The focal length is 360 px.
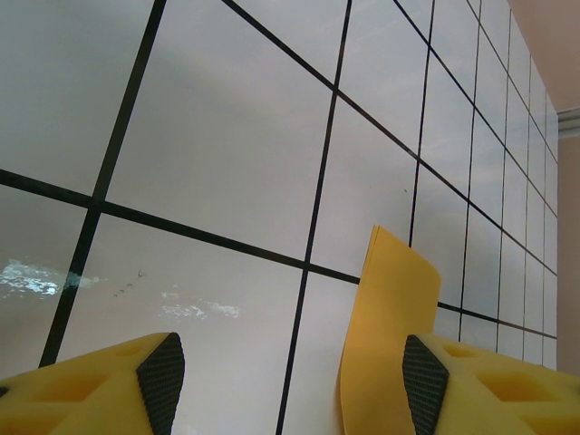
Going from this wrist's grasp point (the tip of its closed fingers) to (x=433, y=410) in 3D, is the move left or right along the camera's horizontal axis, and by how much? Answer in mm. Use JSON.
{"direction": "right", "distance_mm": 29}

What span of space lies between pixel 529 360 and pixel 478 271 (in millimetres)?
213

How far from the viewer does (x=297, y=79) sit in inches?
7.09

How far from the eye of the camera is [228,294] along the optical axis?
146 millimetres

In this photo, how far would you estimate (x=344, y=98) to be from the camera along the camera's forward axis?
8.13 inches

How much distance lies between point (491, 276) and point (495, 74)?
0.230 meters

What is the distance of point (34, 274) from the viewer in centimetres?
10.1

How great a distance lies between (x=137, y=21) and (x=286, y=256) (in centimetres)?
11.1

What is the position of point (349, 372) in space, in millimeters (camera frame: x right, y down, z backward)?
(34, 85, -198)

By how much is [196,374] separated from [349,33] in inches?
7.89

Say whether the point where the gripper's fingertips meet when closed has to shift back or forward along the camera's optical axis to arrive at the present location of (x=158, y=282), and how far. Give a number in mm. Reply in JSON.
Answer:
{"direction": "forward", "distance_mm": 32}

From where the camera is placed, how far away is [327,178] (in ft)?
0.632

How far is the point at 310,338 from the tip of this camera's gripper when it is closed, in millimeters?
88

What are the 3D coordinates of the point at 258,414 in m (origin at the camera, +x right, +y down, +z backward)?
(-0.013, 0.084, -0.153)

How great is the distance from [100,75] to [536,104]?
0.627 metres

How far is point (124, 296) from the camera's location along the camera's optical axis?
118 mm

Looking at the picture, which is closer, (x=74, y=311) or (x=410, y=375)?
(x=410, y=375)

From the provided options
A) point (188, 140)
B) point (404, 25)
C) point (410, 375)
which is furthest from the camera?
point (404, 25)

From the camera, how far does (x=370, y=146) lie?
0.728 ft

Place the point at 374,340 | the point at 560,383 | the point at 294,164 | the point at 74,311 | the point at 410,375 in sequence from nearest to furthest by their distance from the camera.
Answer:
the point at 560,383 < the point at 410,375 < the point at 74,311 < the point at 294,164 < the point at 374,340

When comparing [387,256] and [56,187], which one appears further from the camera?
[387,256]

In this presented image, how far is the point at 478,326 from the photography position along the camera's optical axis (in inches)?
13.19

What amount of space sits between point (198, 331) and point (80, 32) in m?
0.109

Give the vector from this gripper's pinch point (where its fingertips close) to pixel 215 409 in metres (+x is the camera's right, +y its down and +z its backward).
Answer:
(-0.030, 0.040, -0.045)

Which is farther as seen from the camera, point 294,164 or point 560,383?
point 294,164

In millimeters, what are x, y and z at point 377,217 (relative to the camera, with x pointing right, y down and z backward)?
(56, -1, -224)

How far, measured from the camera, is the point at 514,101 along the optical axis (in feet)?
1.504
